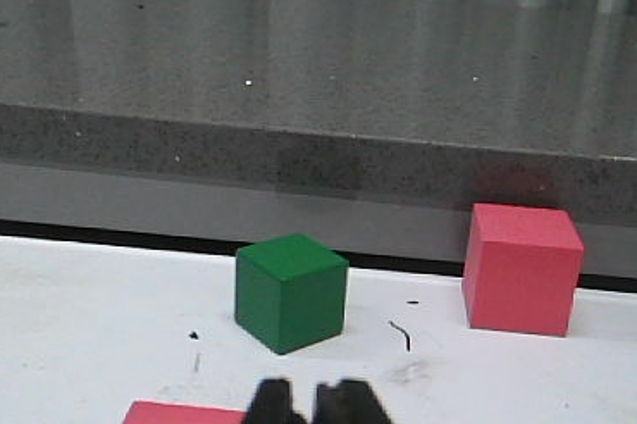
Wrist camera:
Q1. Does the green cube at (290, 278) fit in 4cm of space side to side? (Y/N)
A1. N.

Q2. How wide is the pink cube at (522, 268), for grasping purposes in cm? Round it. Number only.
A2. 7

Q3. What depth would a depth sensor at the camera report for the pink cube at (522, 268) in cm? Round it. Number only.
A3. 51

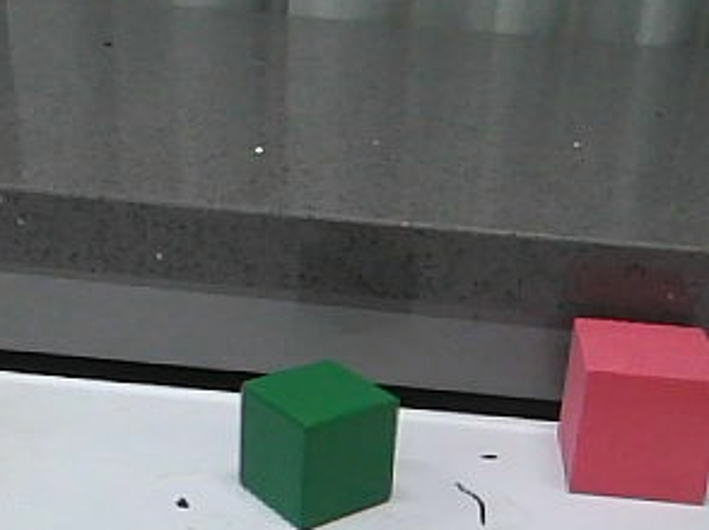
Q4. What depth would a depth sensor at the camera report for the pink cube at (642, 403) in cm? Round it. Number only.
A4. 51

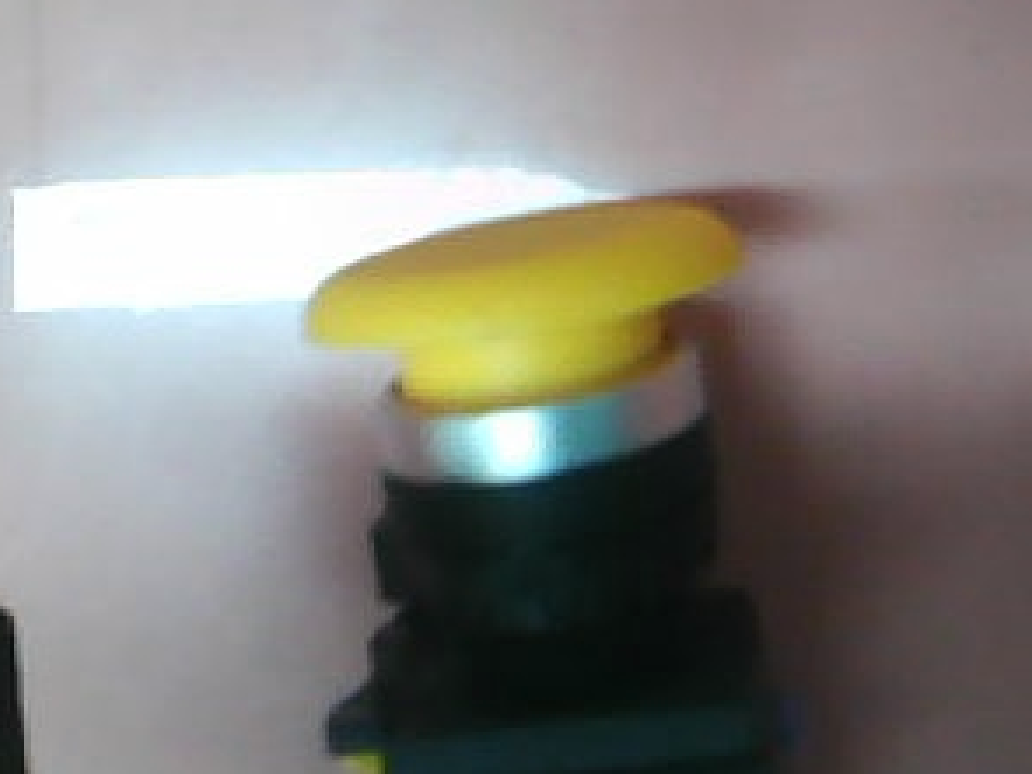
Q5. What depth would a depth sensor at the camera report for the small yellow-capped push button at (502, 313) in cm? Round it. Number only.
A5. 14

